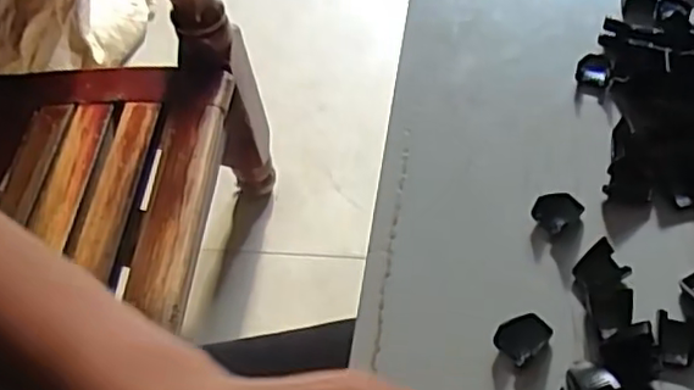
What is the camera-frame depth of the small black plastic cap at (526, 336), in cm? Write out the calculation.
Opposite edges: (540, 317), (504, 354)
True span parallel to the image plane ≈ 2.2 cm
Span in pixels = √((540 − 504)² + (354 − 317)²) = 52 px
Focal length ≈ 720 px
Depth = focal length × true span / span in pixels = 720 × 2.2 / 52 = 30.5 cm
